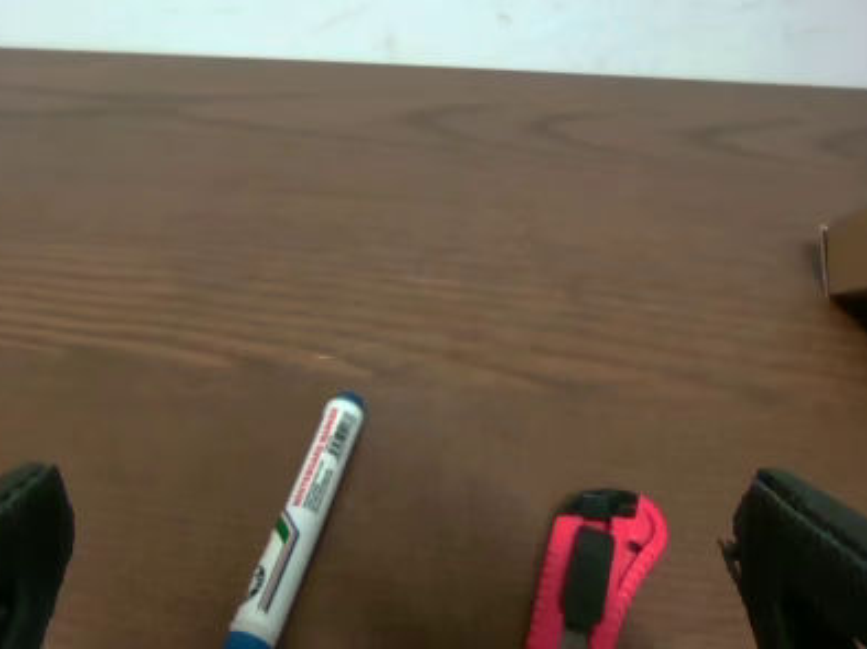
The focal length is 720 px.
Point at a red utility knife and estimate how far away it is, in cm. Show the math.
Location: (606, 542)
Edge pixels: (543, 561), (639, 585)
Span in the image = sqrt((639 - 543)^2 + (585 - 561)^2) = 99 px
Real span ≈ 3.2 cm
Depth = focal length * real span / span in the image = 720 * 3.2 / 99 = 23.3 cm
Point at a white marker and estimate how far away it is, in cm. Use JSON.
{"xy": [269, 590], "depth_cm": 22.2}
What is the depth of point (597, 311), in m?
0.352
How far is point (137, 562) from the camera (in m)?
0.244
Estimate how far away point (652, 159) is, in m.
0.472
